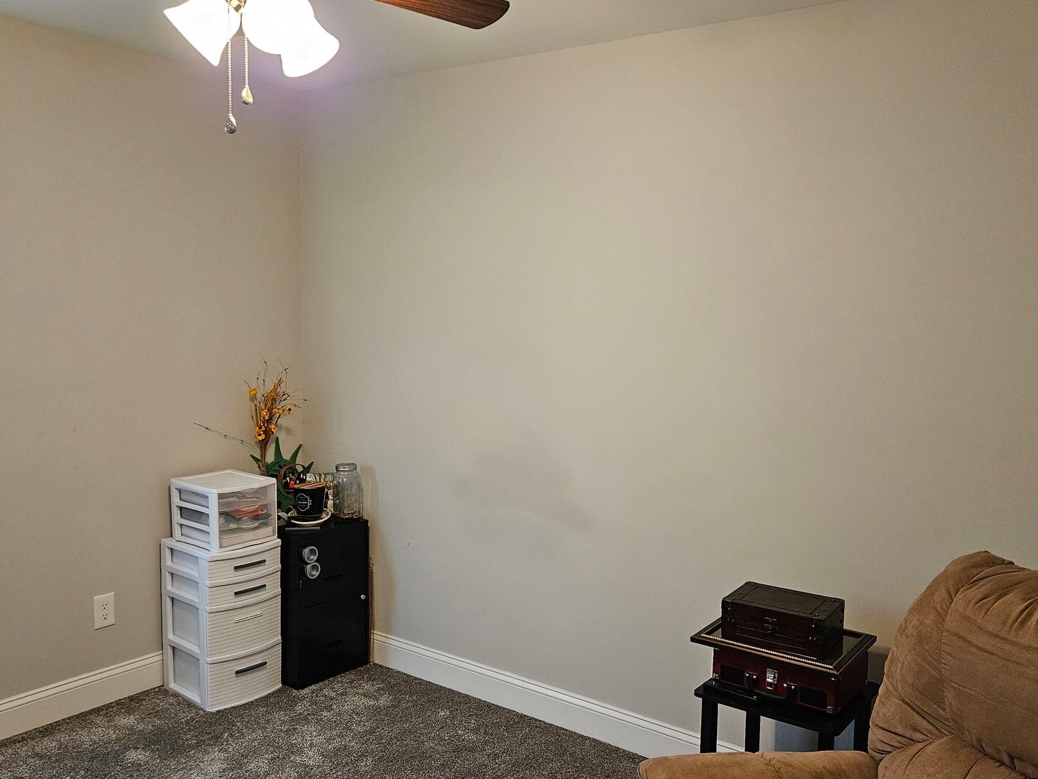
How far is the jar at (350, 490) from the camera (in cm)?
391.0
